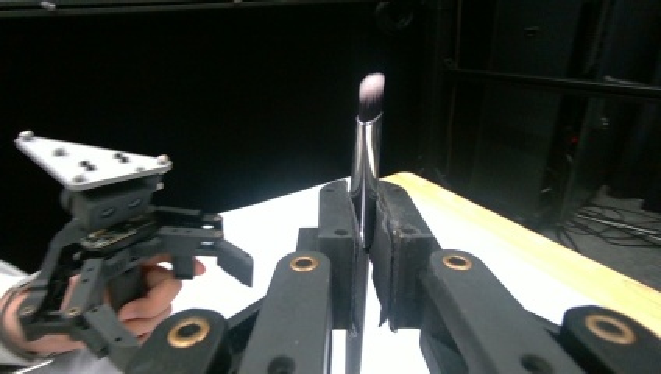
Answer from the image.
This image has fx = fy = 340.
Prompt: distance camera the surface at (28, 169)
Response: Around 90.2 cm.

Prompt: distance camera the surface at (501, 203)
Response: Around 152.7 cm.

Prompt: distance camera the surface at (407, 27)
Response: Around 133.3 cm.

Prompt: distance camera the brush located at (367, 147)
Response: Around 9.1 cm.

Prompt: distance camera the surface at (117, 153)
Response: Around 25.2 cm.

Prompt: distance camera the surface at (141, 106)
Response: Around 98.9 cm.

